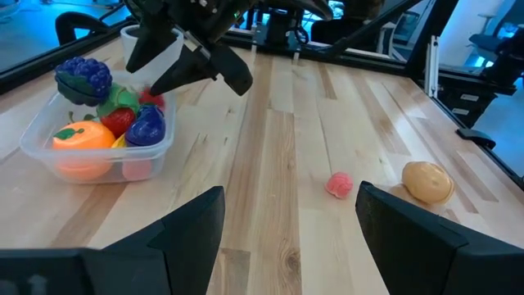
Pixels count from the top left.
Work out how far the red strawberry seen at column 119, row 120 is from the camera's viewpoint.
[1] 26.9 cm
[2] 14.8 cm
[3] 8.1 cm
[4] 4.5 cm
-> 1
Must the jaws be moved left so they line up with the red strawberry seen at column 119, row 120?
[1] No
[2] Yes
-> 2
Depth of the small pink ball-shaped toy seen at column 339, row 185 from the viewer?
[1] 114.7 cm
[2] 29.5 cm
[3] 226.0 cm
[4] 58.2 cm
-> 2
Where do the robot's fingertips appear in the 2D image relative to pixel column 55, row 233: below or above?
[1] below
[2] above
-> 2
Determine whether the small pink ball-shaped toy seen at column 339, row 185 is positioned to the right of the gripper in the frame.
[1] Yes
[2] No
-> 1
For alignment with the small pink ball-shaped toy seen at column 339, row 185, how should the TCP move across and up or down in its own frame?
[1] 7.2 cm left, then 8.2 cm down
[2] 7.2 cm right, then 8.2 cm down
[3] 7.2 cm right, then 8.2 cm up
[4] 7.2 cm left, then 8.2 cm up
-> 2
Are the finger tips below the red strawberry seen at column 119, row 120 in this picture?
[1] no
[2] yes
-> 2
